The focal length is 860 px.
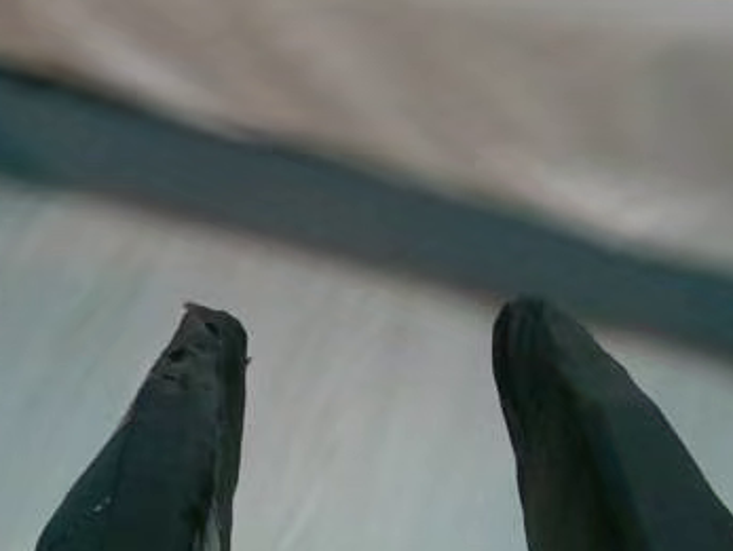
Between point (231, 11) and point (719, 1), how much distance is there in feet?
0.96

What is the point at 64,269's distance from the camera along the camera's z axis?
0.92 m

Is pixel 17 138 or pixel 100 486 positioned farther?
pixel 17 138

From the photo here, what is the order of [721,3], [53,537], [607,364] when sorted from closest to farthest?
[53,537], [607,364], [721,3]

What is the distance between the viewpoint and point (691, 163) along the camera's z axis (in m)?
0.55

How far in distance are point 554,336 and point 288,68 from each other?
52.6 cm

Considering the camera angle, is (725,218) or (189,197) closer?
(725,218)

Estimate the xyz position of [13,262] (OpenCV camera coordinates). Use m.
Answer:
(-0.389, -0.014, 0.929)

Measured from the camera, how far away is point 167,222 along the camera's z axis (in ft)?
3.03

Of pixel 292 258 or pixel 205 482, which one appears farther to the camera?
pixel 292 258

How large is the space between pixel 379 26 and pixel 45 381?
533 millimetres

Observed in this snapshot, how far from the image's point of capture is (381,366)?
2.755 feet

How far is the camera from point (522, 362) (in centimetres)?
10.0

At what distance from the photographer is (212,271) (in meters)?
0.90

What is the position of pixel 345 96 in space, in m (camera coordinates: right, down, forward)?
(-0.015, -0.123, 0.594)

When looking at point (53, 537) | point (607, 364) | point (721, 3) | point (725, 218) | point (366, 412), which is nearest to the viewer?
point (53, 537)

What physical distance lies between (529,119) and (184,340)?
0.49 metres

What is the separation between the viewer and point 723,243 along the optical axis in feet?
1.91

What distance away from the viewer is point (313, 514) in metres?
0.78

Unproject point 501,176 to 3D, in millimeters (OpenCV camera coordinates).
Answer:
(91, -68, 601)

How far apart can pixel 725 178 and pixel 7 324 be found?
697 mm

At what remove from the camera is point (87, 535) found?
0.07 metres

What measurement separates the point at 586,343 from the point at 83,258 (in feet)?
2.93
